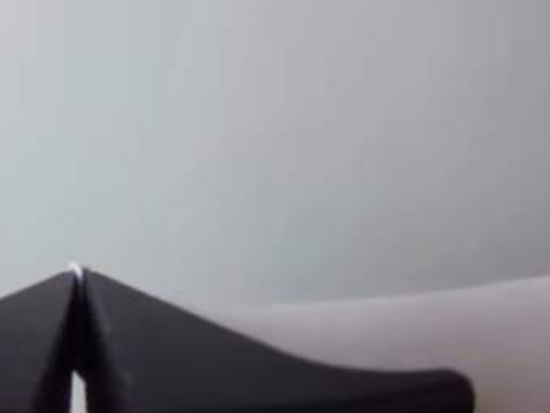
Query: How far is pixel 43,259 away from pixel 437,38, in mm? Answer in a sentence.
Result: The distance of pixel 43,259 from pixel 437,38 is about 481 mm.
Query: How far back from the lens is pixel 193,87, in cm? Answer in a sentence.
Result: The depth of pixel 193,87 is 52.6 cm.
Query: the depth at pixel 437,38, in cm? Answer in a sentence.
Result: Seen from the camera, pixel 437,38 lies at a depth of 60.2 cm.
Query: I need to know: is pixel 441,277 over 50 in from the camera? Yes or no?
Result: No.
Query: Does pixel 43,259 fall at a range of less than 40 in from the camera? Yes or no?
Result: Yes.
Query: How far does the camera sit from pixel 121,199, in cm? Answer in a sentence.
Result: Measured from the camera, pixel 121,199 is 52.6 cm away.
